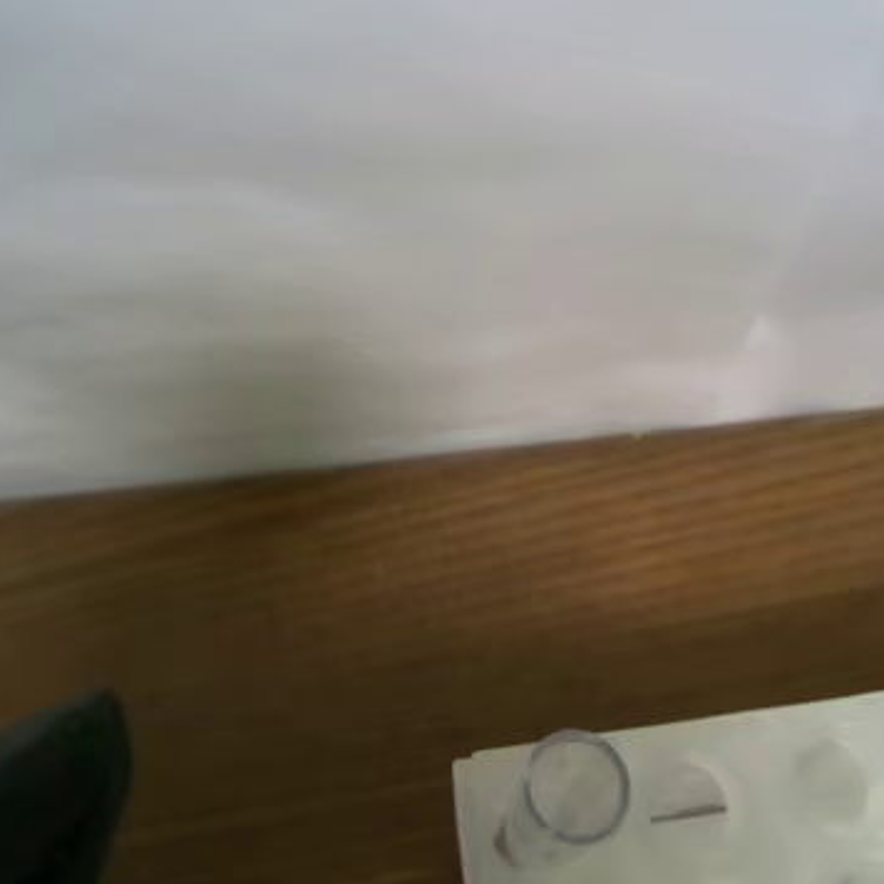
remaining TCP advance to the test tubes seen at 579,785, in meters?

0.043

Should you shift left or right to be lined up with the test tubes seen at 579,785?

right

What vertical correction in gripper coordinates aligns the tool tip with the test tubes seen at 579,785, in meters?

down 0.058

